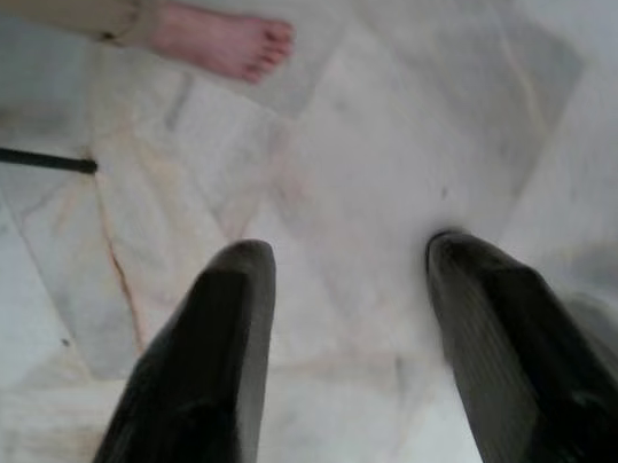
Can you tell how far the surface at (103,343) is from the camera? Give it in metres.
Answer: ~0.769 meters
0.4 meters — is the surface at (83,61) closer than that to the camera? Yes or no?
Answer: no
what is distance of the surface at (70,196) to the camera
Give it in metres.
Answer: ~0.793 meters
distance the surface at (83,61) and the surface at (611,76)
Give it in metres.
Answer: ~0.827 meters
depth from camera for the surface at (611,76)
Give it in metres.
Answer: ~0.589 meters
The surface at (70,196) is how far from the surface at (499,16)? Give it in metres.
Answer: ~0.728 meters
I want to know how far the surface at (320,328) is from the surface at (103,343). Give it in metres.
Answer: ~0.368 meters
